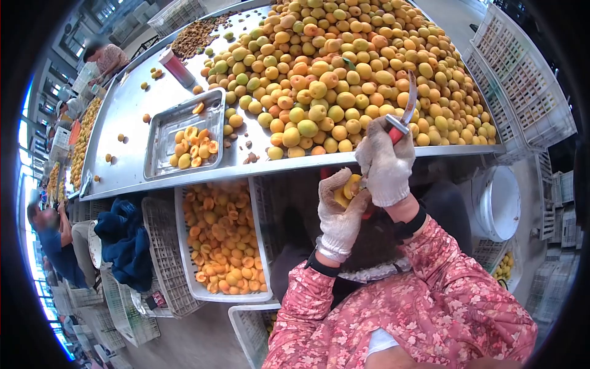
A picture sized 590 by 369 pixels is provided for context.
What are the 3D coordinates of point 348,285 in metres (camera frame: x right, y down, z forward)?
(0.127, 0.280, 0.460)

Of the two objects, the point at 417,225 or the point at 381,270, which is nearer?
the point at 417,225

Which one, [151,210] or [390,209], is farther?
[151,210]

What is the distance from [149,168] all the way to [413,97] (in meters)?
0.748

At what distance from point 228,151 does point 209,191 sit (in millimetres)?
236

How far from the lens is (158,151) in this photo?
1.709 feet

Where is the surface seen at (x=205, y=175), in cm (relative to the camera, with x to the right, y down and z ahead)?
(-24.4, -2.2, 43.0)

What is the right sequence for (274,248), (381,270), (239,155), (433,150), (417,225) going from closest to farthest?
1. (417,225)
2. (433,150)
3. (239,155)
4. (381,270)
5. (274,248)

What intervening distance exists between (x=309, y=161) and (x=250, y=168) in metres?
0.137

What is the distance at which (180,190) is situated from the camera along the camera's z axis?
2.153 feet

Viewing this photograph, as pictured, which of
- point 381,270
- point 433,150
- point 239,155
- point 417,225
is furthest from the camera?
point 381,270

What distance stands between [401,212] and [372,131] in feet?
0.412

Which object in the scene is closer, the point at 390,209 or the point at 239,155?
the point at 390,209

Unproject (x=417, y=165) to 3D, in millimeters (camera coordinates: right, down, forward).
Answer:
(568, -92, 806)

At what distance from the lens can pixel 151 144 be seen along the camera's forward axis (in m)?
0.512

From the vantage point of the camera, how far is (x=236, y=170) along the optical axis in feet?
1.384

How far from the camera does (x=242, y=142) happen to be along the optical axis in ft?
1.647

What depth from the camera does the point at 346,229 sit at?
283mm

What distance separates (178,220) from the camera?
0.603 m

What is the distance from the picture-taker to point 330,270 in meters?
0.310

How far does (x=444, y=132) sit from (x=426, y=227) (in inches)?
13.91

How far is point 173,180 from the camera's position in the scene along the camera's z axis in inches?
17.31

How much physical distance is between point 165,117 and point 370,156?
68.7 centimetres
